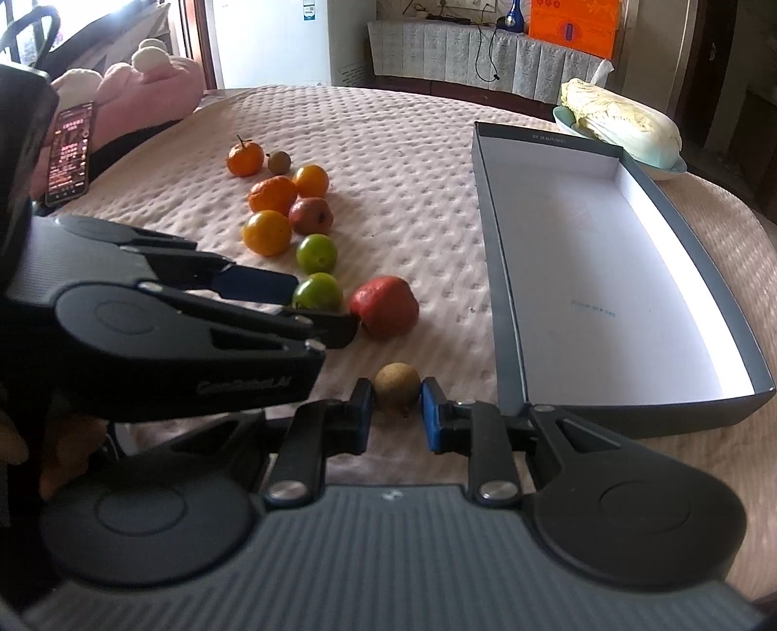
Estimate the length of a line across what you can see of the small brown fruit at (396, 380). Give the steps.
Real size ≈ 2.1 cm
Endpoints: (393, 414), (398, 362)
Apparent size = √((398 - 393)² + (414 - 362)²) = 52 px
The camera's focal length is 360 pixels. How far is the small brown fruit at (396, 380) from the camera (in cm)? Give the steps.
Distance = focal length × real size / apparent size = 360 × 2.1 / 52 = 14.5 cm
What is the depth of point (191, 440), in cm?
7.2
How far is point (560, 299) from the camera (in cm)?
21.4
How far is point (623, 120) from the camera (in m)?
0.341
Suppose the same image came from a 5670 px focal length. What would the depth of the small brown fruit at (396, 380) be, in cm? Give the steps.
Distance = focal length × real size / apparent size = 5670 × 2.1 / 52 = 229.0 cm
